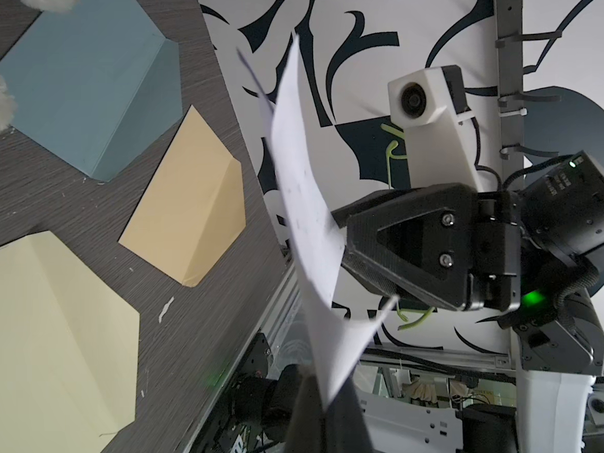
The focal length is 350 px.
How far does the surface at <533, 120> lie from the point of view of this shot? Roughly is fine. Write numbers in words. Twenty inches.
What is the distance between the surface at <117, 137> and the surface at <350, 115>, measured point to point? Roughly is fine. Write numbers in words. Fourteen inches.
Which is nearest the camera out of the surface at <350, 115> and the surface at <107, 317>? The surface at <107, 317>.
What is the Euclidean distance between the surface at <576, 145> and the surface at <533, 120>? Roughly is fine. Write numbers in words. Three inches.
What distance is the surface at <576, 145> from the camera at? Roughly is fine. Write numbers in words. Nineteen inches.
